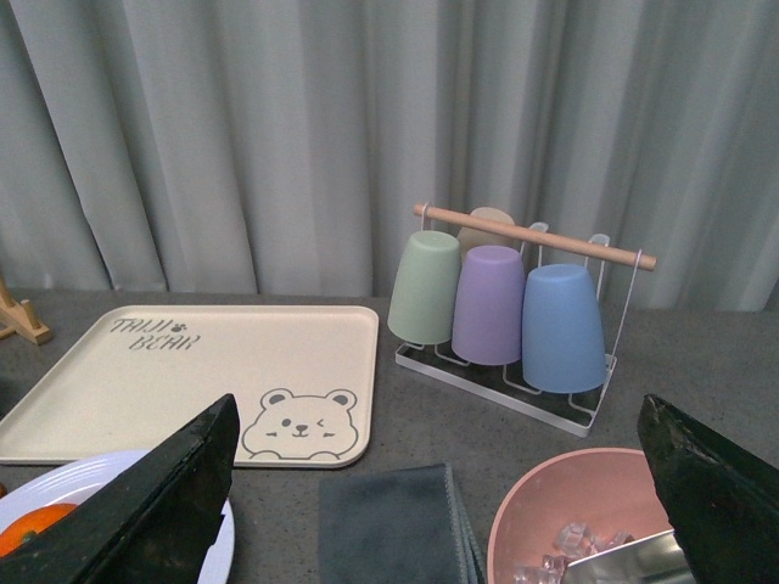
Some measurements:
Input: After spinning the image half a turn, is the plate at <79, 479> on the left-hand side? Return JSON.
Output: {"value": "no"}
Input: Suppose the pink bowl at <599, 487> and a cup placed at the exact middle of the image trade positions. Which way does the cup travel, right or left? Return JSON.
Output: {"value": "right"}
